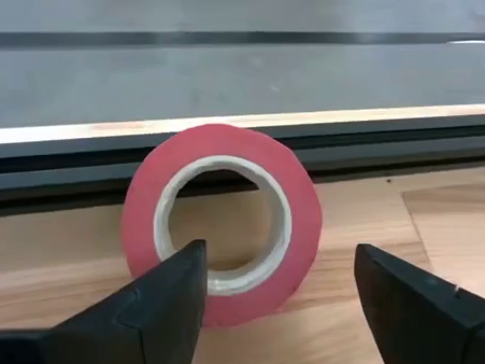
the red tape roll at pixel (224, 220) forward separation from the jaw tips along the gripper's axis = 2.6 inches.
the red tape roll at pixel (224, 220) left/right of gripper = Left.
